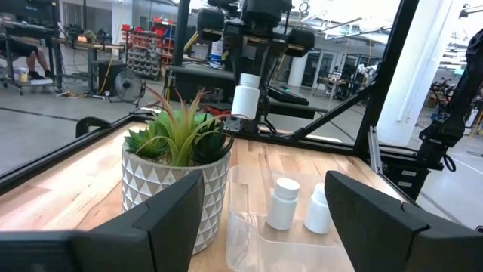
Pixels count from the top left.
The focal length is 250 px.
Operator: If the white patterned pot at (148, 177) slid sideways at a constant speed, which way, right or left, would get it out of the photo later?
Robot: Right
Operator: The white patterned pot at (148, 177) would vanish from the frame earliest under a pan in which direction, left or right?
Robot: Right
